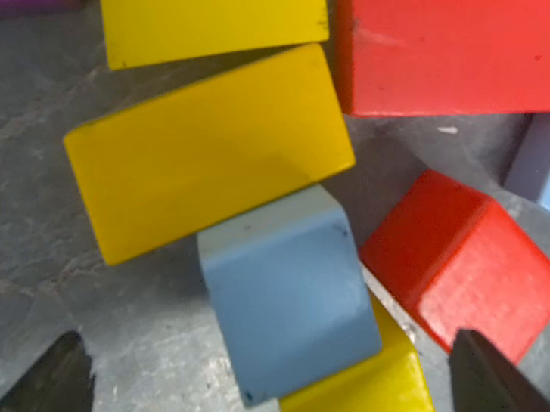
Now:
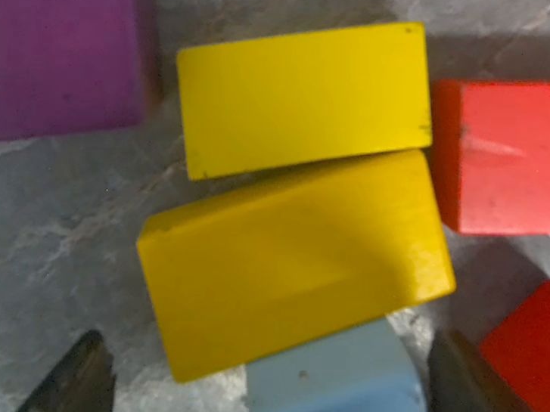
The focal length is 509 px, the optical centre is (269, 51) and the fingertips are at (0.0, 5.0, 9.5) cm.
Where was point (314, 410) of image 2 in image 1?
[256, 249]
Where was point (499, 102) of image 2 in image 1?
out of view
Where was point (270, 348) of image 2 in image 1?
[193, 227]
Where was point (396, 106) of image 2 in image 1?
[297, 3]
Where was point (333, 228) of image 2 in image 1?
[245, 114]
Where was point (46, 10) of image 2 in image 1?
out of view
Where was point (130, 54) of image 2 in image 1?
out of view
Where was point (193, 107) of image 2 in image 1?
[113, 5]
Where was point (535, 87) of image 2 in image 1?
out of view
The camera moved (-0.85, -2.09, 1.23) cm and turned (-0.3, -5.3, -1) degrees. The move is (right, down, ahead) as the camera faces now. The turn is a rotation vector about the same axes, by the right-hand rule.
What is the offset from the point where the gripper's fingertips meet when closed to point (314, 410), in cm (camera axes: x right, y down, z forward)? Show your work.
Match in image 1: (256, 249)
Lens distortion: small
With the camera's turn undone = (256, 249) rotated by (0.3, 5.3, 1) degrees = (300, 246)
Disparity in y = 246 − 410 = -164 px
Pixels from centre = 246 − 51 = 195 px
Depth = (focal length × move down − pixels from centre × move ahead) ÷ disparity = (509 × (-2.09) − 195 × 1.23) ÷ (-164) = (-1063.81 − 239.85) ÷ (-164) = -1303.66 ÷ (-164) = 7.9 cm
Right of the camera ≈ 0.7 cm
Down from the camera ≈ 5.3 cm
From the fingertips = (right, down, depth) − fingertips = (0.7, 5.3, 7.9) − (0.0, 5.0, 9.5) = (0.7, 0.3, -1.6) cm
Would the fingertips close on that exact spot? yes
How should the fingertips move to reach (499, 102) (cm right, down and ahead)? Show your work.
Match in image 1: out of view, so can't triangulate
Estimated depth ≈ 10.2 cm
Right of the camera = (x − centre x) × depth ÷ focal length = (499 − 269) × 10.2 ÷ 509 = 4.6 cm
Down from the camera = (y − centre y) × depth ÷ focal length = (102 − 51) × 10.2 ÷ 509 = 1.0 cm
From the fingertips = (right, down, depth) − fingertips = (4.6, 1.0, 10.2) − (0.0, 5.0, 9.5) = (4.6, -4.0, 0.7) cm
Would the fingertips close on that exact spot? no
